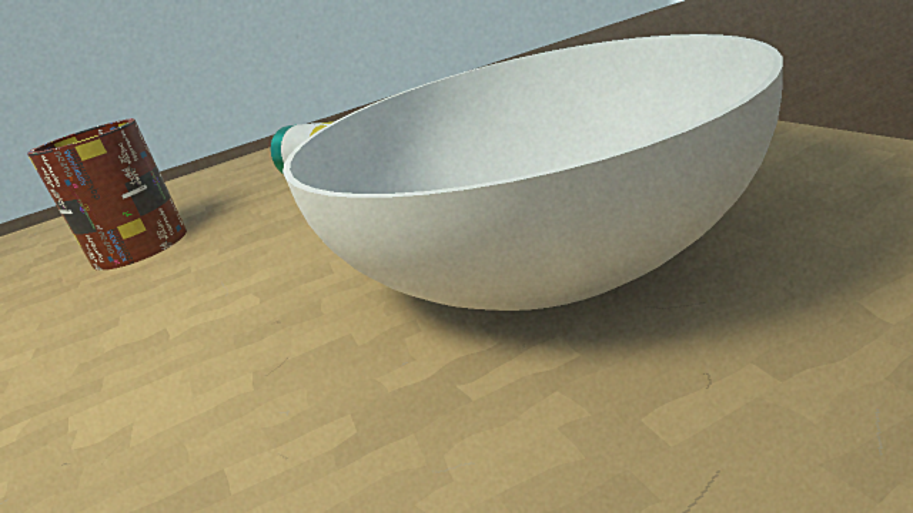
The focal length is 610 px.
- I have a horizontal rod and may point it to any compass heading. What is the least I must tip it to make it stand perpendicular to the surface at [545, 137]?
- 38 deg
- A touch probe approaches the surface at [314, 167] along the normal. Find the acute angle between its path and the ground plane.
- 7 deg
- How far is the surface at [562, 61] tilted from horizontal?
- 87 deg
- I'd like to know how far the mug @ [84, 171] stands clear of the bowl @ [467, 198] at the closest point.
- 8 in
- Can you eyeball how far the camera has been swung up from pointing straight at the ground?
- 65 deg
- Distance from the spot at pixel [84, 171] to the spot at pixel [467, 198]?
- 14 in
